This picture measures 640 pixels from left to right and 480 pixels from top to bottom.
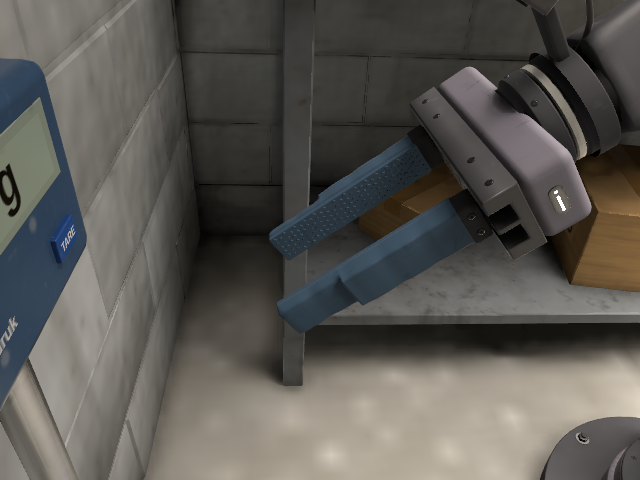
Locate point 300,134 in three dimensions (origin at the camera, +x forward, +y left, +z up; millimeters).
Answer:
(830, 31, 166)

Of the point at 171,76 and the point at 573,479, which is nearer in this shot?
the point at 573,479

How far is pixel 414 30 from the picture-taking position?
4.309 ft

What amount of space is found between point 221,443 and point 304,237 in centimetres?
82.6

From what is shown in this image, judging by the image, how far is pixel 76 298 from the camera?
0.673 meters

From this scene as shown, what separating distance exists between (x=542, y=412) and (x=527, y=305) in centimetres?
24.0

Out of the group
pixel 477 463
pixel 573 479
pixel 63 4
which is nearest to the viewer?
pixel 63 4

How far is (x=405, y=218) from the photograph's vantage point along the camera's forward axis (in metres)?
1.205

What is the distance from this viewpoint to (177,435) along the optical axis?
1075mm

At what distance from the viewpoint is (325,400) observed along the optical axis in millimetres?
1160

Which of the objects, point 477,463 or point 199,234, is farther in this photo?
point 199,234

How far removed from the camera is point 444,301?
1.140 metres

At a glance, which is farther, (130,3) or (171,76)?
(171,76)

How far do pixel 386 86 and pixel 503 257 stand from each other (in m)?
0.535

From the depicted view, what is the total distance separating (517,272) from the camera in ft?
4.045

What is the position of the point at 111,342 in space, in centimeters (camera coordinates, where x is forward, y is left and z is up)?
(81.1, 32.0, -15.7)

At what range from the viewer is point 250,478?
1.007 m

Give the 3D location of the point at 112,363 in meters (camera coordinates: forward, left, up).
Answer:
(0.816, 0.321, -0.191)

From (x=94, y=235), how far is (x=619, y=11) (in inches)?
26.07

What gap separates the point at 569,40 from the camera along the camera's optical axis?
0.952 ft

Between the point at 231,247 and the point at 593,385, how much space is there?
102.6 centimetres

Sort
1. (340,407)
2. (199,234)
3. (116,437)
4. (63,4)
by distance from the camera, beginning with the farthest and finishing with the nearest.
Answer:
(199,234) → (340,407) → (116,437) → (63,4)

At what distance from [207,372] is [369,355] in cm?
38.3
